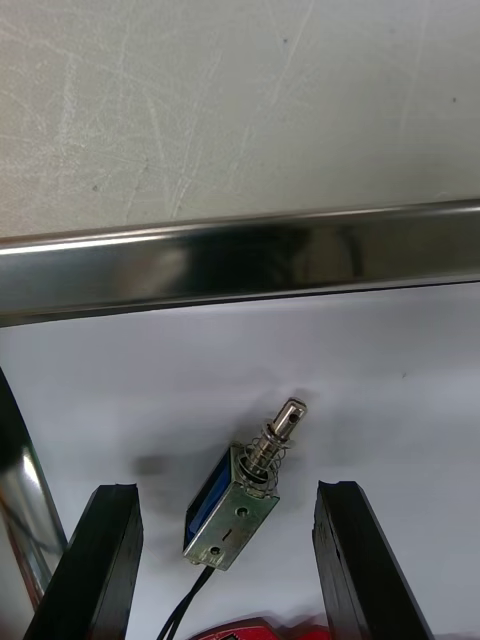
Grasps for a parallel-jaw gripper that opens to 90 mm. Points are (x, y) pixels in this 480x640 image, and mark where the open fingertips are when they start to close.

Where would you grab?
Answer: [[184, 445], [300, 494]]

